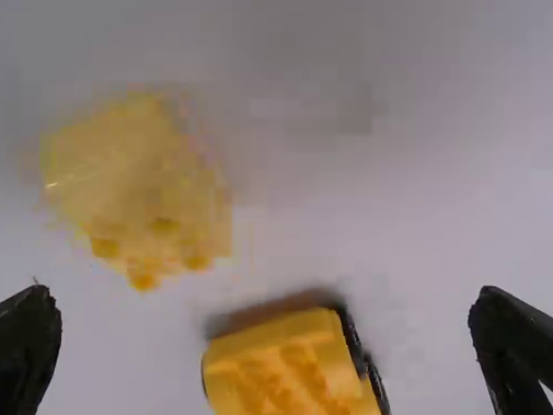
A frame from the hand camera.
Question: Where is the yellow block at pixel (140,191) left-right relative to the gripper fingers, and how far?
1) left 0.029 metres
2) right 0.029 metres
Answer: 1

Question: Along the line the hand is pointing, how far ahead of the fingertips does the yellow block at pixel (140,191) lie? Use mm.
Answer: 19 millimetres

